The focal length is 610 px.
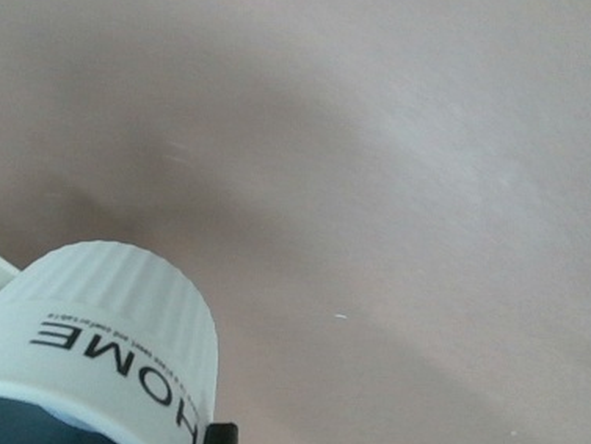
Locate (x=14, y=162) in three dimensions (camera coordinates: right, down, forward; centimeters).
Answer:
(-15.2, -3.2, 31.6)

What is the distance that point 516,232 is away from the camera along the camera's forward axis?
1.046 ft

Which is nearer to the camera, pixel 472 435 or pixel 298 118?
pixel 298 118

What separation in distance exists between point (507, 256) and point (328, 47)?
5.51 inches

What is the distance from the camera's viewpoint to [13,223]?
12.71 inches

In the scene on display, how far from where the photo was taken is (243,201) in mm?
318

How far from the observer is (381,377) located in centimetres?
33.5

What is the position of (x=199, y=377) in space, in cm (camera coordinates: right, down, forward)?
(-2.6, 4.2, 16.0)

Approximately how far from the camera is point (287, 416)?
0.34 metres

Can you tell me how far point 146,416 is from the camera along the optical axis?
0.13m

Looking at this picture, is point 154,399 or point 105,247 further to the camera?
point 105,247

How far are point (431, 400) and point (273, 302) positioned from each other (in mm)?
103

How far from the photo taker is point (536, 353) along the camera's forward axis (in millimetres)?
331

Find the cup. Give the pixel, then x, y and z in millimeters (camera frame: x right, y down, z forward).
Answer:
(105, 325), at (-45, 25, 141)

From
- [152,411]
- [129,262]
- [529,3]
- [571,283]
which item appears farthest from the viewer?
[571,283]

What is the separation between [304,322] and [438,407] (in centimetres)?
8.7

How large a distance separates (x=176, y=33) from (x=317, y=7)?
2.81 inches

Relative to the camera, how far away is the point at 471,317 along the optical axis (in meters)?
0.33
